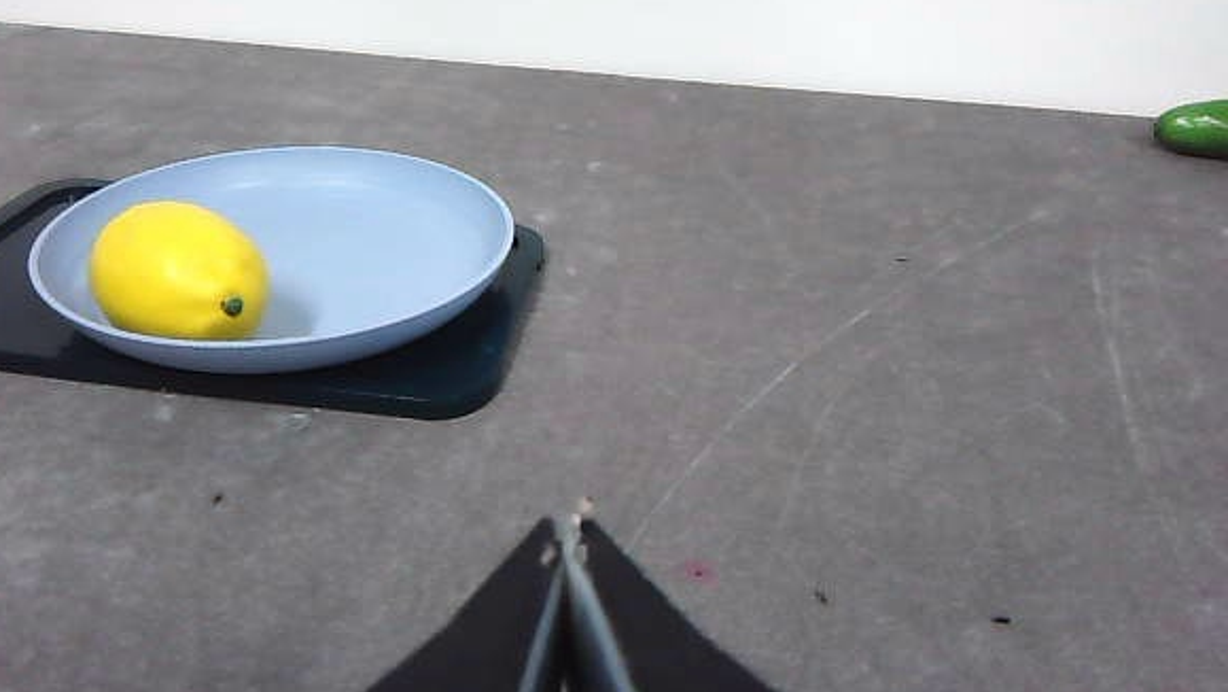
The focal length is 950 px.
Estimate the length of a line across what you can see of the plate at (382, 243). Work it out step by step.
Actual span ~ 18.8 cm
Edge pixels: (31, 278), (509, 241)
Span in the image = sqrt((509 - 31)**2 + (278 - 241)**2) = 479 px
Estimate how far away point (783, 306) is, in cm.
44.2
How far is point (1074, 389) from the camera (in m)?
0.393
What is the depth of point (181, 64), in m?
0.708
